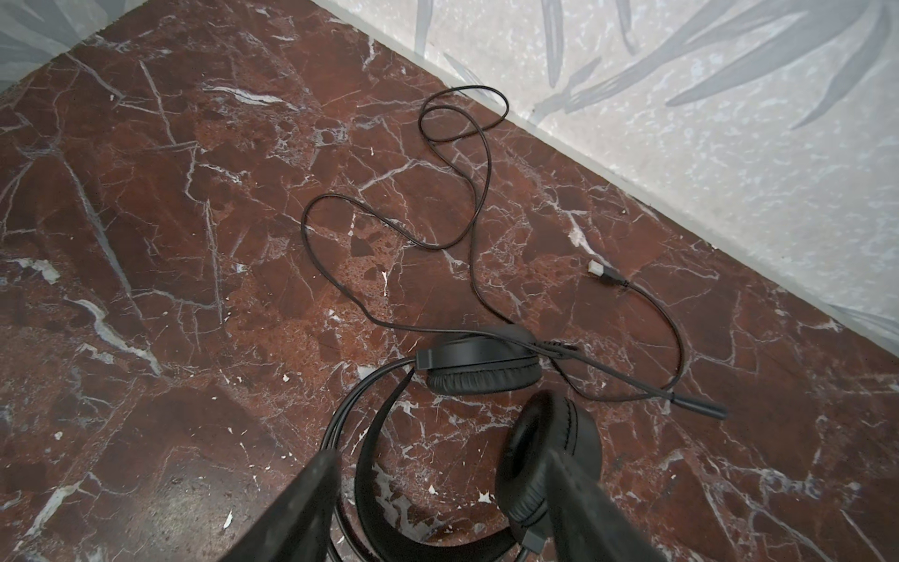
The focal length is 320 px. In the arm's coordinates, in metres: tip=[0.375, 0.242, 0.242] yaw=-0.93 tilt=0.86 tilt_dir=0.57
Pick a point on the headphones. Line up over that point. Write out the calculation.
Headphones: pixel (485, 359)
Where the gripper would land: (414, 434)
Gap right in the image: about 0.050 m
Gap up in the image: about 0.052 m
Image right, in the arm's axes = (cos(yaw), sin(yaw)) = (cos(-0.93), sin(-0.93)) = (0.598, -0.802)
Image up, in the arm's axes = (-sin(yaw), cos(yaw)) = (0.802, 0.598)
Move = gap right * image right + gap up * image up = 0.050 * (0.598, -0.802) + 0.052 * (0.802, 0.598) = (0.072, -0.009) m
Goal = tip + move = (0.375, 0.242) + (0.072, -0.009) = (0.447, 0.233) m
Distance to move = sqrt(0.072^2 + (-0.009)^2) = 0.073 m
Already lined up (within 0.02 m)? 0.073 >= 0.02, so no
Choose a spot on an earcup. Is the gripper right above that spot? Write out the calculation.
Earcup: pixel (554, 424)
Where the gripper would land: (414, 434)
Gap right in the image: about 0.100 m
Gap up in the image: about 0.009 m
Image right, in the arm's axes = (cos(yaw), sin(yaw)) = (cos(-0.93), sin(-0.93)) = (0.598, -0.802)
Image up, in the arm's axes = (-sin(yaw), cos(yaw)) = (0.802, 0.598)
Move = gap right * image right + gap up * image up = 0.100 * (0.598, -0.802) + 0.009 * (0.802, 0.598) = (0.067, -0.075) m
Goal = tip + move = (0.375, 0.242) + (0.067, -0.075) = (0.442, 0.167) m
Distance to move = sqrt(0.067^2 + (-0.075)^2) = 0.101 m
Lined up (within 0.02 m)? 0.101 >= 0.02, so no
